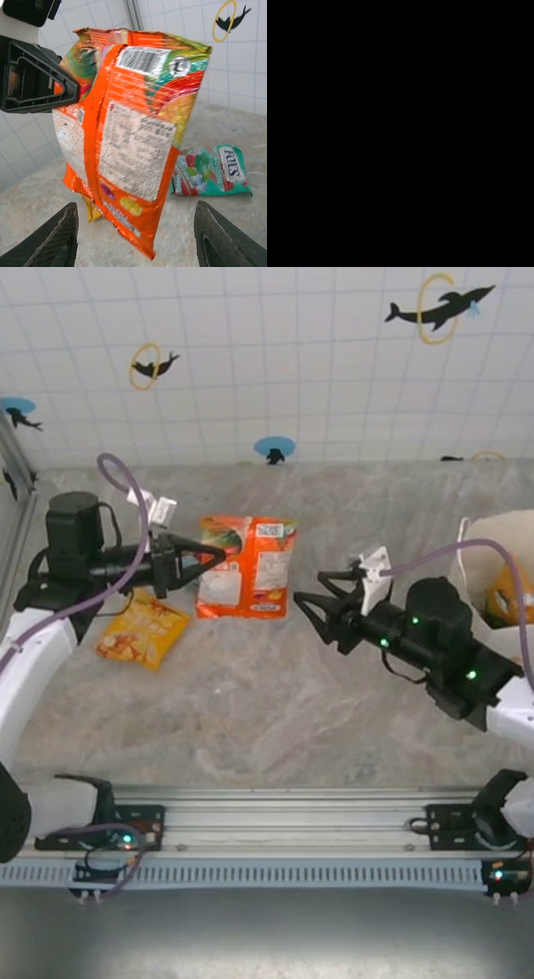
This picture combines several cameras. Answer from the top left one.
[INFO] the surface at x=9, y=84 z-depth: 19.5 centimeters
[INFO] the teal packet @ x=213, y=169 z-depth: 43.8 centimeters
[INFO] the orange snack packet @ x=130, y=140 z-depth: 14.1 centimeters
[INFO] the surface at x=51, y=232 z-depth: 6.6 centimeters
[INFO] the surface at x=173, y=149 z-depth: 12.9 centimeters
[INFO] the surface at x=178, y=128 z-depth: 12.4 centimeters
